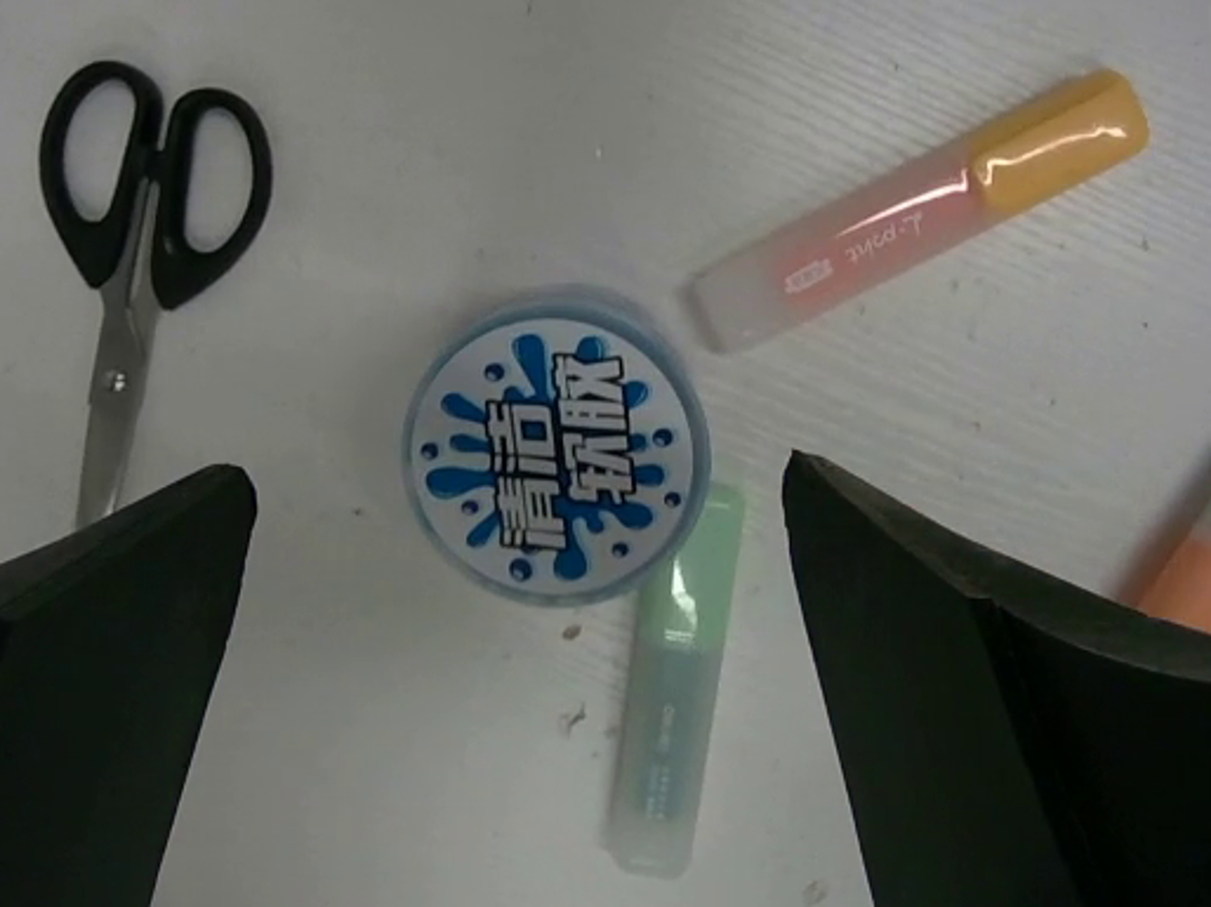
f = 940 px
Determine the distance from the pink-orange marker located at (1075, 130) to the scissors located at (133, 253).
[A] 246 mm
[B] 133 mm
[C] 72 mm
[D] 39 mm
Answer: A
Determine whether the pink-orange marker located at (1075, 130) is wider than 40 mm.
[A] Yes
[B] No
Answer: B
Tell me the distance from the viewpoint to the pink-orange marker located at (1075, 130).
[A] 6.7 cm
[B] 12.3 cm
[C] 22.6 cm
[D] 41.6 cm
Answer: C
